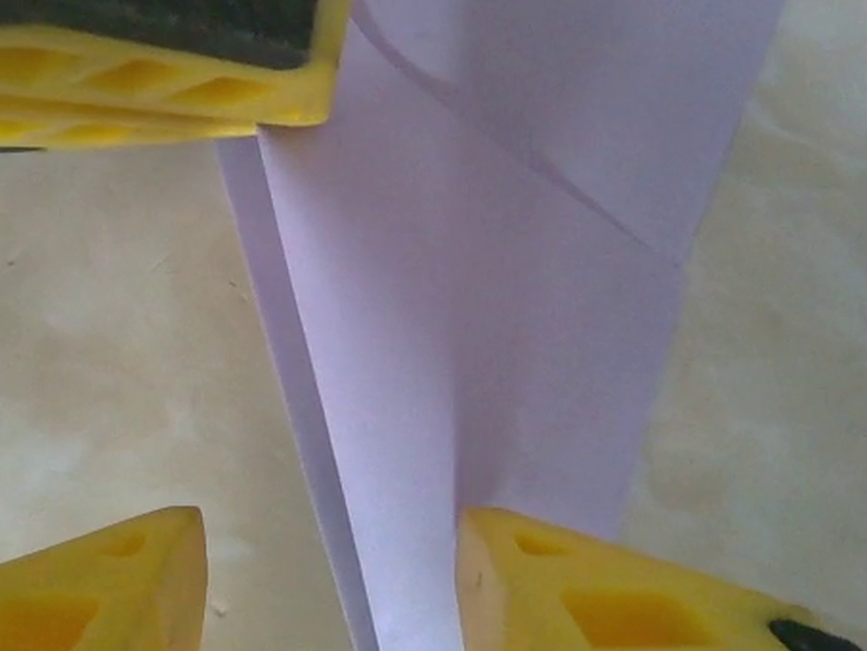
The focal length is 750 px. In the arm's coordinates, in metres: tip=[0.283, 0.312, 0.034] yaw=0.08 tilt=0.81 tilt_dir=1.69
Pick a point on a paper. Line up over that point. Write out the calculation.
Paper: at (466, 245)
Spot straight below the gripper: (339, 545)
Error right in the picture ≈ 0.023 m
Error up in the picture ≈ 0.049 m
Picture right, in the arm's axes = (cos(yaw), sin(yaw)) = (cos(0.08), sin(0.08)) = (0.997, 0.080)
Picture up, in the arm's axes = (-sin(yaw), cos(yaw)) = (-0.080, 0.997)
Move = error right × picture right + error up × picture up = 0.023 × (0.997, 0.080) + 0.049 × (-0.080, 0.997) = (0.019, 0.051) m
Goal = tip + move = (0.283, 0.312) + (0.019, 0.051) = (0.302, 0.363) m
Length of the move = √(0.019² + 0.051²) = 0.054 m
Lined up before moving (within 0.02 m)? 0.054 ≥ 0.02, so no
